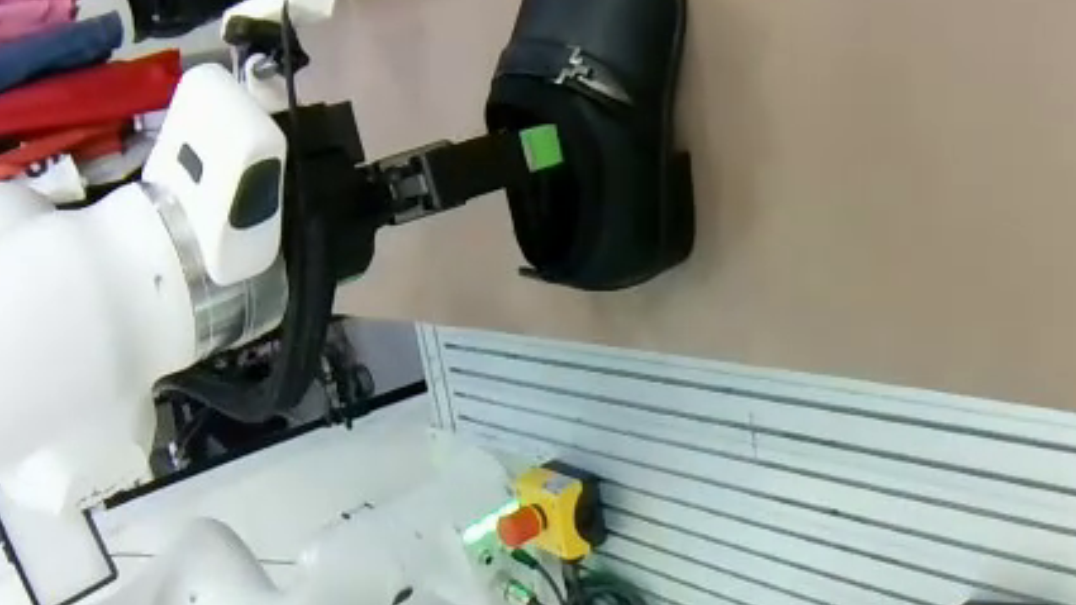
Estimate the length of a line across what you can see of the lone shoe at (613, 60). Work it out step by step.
True size ≈ 10.4 cm
Edges: (497, 65), (682, 58)
Size in pixels = √((682 - 497)² + (65 - 58)²) = 185 px
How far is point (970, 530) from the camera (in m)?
0.641
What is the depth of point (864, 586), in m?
0.736
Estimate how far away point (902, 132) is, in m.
0.429
